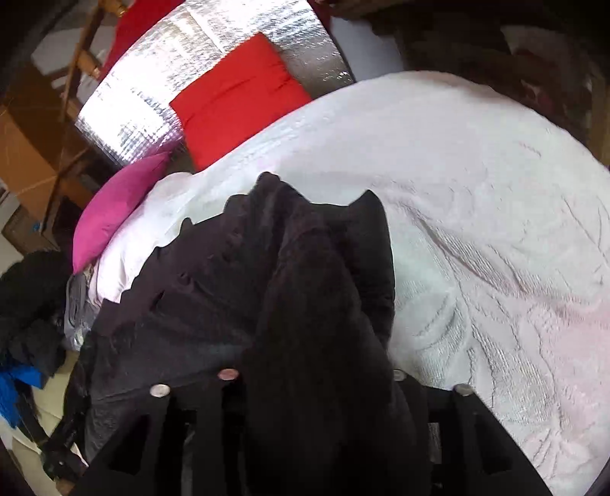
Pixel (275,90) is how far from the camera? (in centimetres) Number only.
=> 52.1
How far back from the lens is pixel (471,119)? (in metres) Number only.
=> 0.191
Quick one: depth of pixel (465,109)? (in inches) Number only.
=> 8.1
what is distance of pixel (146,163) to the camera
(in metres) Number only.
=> 0.563
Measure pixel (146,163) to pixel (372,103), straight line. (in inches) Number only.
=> 26.6
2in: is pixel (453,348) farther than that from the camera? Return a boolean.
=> true
